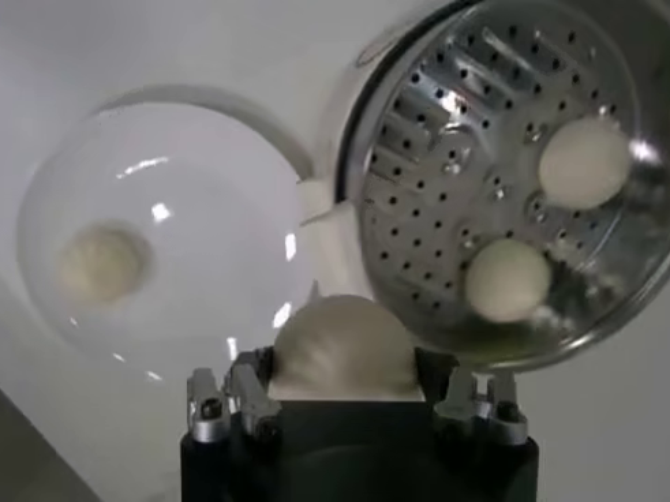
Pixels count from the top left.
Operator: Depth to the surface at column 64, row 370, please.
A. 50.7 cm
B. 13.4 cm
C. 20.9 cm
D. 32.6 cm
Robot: A.
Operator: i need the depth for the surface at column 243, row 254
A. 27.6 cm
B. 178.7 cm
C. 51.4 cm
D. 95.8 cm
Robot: C.
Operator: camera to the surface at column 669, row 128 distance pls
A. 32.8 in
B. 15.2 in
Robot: B.
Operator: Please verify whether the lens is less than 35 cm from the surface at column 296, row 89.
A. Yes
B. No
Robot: B.
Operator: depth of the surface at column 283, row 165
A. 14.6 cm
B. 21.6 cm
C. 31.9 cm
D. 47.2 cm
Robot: D.
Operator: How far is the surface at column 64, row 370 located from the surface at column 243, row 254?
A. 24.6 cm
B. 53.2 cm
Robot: A.
